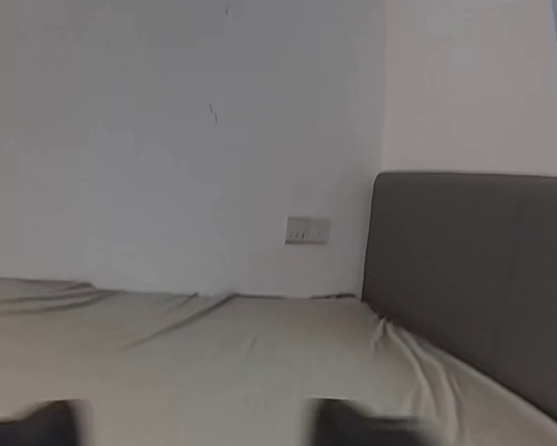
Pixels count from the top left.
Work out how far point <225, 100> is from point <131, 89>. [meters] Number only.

0.3

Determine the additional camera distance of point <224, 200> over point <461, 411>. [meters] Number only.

0.7

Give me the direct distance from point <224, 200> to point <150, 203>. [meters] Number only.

0.3

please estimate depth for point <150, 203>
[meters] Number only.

1.4

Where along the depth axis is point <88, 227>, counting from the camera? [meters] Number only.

1.3

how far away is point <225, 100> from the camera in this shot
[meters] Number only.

1.4

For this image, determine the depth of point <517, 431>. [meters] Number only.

0.7

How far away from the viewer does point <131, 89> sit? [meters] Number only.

1.3

